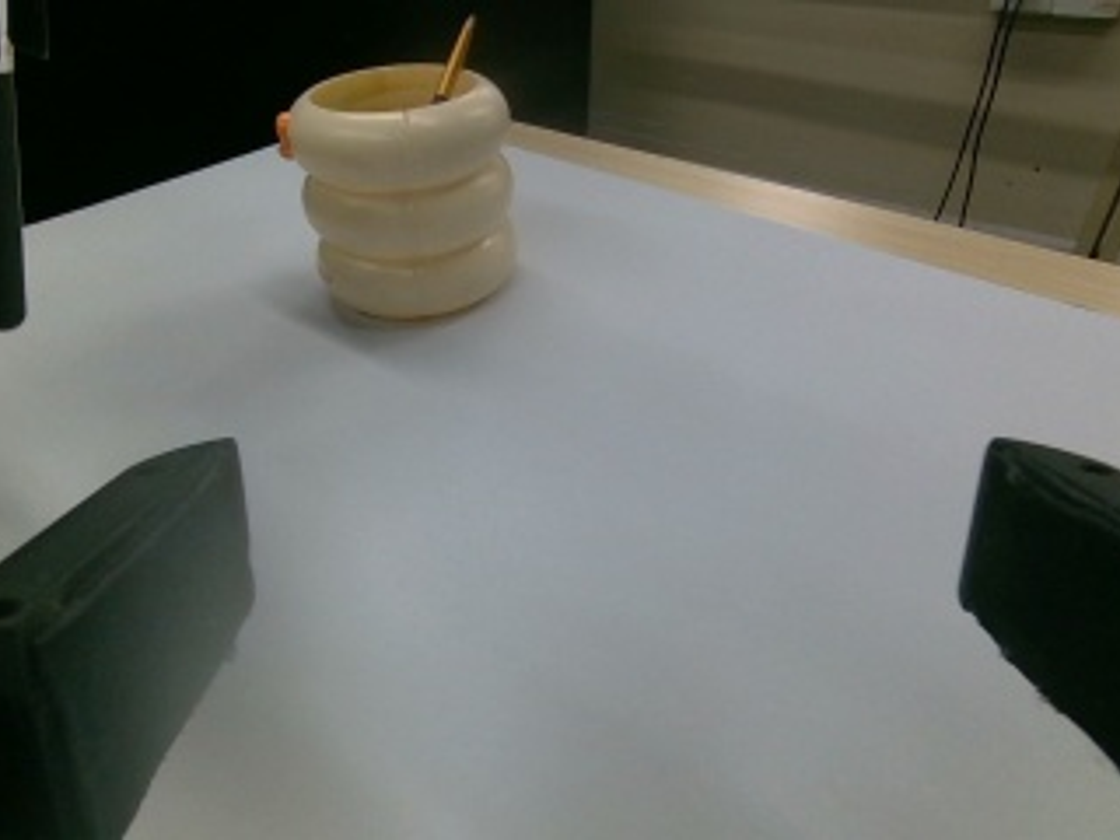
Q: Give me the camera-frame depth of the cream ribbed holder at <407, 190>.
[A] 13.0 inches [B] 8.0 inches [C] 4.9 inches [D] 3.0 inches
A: A
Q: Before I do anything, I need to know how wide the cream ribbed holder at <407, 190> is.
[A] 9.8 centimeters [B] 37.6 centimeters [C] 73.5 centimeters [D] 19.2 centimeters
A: A
